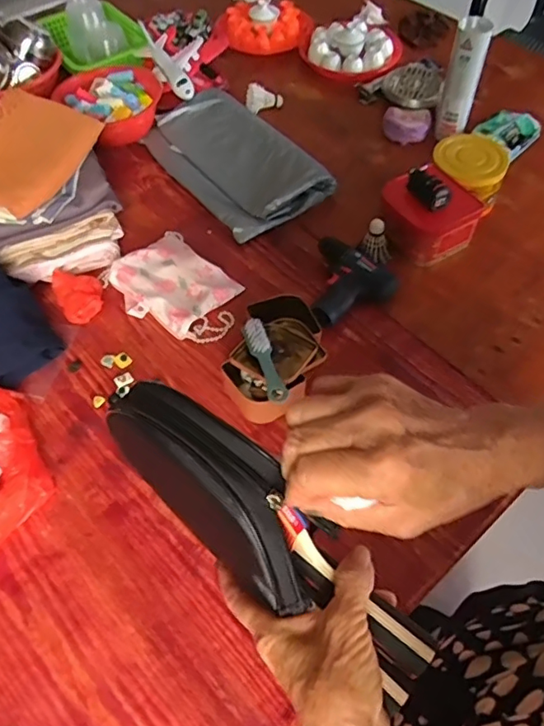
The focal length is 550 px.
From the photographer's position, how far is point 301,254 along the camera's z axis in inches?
40.95

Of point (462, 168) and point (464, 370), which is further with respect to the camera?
point (462, 168)

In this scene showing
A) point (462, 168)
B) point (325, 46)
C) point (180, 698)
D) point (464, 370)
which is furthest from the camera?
point (325, 46)

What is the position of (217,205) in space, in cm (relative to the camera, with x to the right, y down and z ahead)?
(-10.8, -31.2, 108.3)

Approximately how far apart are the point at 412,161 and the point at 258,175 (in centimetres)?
33.0

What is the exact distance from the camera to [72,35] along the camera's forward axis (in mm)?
1373

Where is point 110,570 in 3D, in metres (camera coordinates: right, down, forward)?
(-0.212, 0.271, 0.716)

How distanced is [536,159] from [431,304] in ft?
1.473

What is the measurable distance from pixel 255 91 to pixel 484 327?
2.487 ft

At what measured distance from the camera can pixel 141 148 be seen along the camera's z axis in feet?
3.958

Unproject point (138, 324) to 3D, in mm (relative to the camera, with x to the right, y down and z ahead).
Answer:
(-229, -66, 940)

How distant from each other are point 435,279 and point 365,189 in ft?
0.811

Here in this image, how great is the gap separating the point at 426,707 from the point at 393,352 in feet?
2.060

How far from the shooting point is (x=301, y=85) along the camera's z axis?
1319 mm

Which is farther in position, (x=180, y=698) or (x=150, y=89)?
(x=150, y=89)

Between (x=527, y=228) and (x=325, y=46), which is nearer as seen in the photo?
(x=527, y=228)

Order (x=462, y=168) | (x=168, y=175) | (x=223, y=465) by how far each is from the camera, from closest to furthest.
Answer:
(x=223, y=465) → (x=462, y=168) → (x=168, y=175)

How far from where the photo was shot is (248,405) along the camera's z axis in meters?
0.839

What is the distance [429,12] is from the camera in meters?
1.390

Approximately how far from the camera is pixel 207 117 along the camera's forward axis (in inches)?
46.77

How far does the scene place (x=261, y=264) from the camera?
1.024 meters

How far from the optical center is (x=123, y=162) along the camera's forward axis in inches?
46.73

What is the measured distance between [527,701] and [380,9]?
158.8 cm
